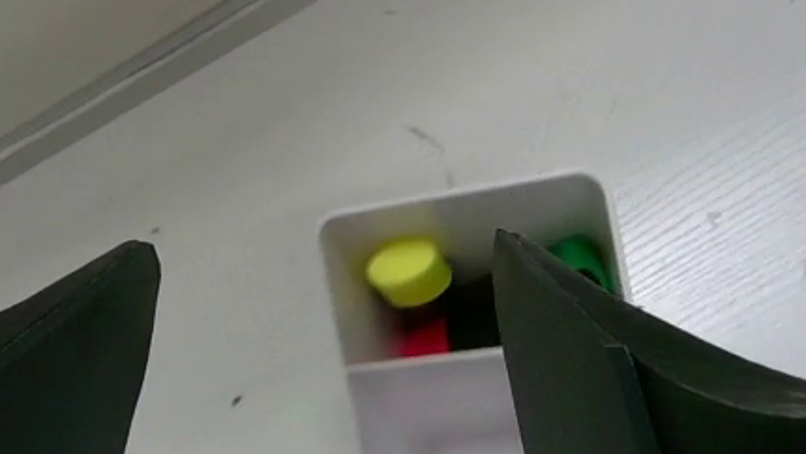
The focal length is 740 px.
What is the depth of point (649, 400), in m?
0.073
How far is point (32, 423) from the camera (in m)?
0.091
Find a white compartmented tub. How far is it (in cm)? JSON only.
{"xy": [435, 419], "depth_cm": 30.6}
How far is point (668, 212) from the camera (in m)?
0.346
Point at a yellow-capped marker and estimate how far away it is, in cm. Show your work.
Position in the image: (407, 272)
Edge pixels: (378, 290), (441, 254)
Apparent size = sqrt((441 - 378)**2 + (290 - 254)**2) = 73 px
Physical size ~ 2.6 cm
Depth = focal length * physical size / apparent size = 740 * 2.6 / 73 = 26.4 cm
